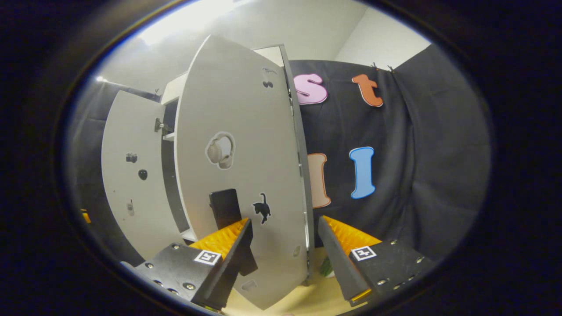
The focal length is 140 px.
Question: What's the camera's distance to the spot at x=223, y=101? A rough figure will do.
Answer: About 6 inches from the camera.

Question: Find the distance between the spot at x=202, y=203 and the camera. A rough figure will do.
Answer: It's about 5 inches away.

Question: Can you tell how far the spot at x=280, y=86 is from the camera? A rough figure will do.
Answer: It's roughly 12 inches from the lens.

